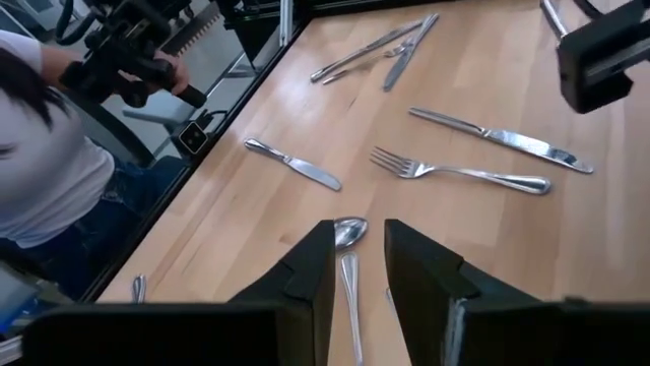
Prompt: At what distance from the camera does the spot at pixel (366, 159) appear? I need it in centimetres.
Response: From where the picture was taken, the spot at pixel (366, 159) is about 45.0 centimetres away.

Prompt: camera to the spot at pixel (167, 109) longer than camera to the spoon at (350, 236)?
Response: Yes.

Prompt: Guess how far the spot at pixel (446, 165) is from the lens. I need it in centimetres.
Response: The estimated depth of the spot at pixel (446, 165) from the camera is 40.1 centimetres.

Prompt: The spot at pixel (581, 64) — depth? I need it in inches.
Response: The camera is separated from the spot at pixel (581, 64) by 6.7 inches.

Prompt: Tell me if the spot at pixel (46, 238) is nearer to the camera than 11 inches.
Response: No.

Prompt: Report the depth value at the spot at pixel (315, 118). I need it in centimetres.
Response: The distance from the camera to the spot at pixel (315, 118) is 54.3 centimetres.

